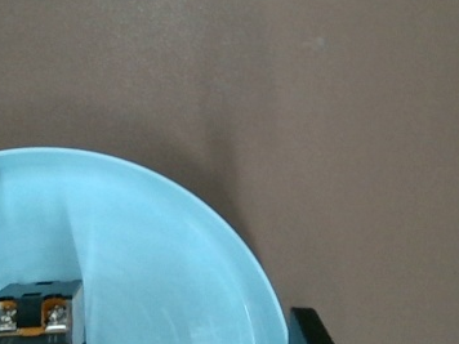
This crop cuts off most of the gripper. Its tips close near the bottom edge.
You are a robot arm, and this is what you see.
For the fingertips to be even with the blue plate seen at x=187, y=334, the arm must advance 1.4 inches.
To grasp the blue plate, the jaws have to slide right.
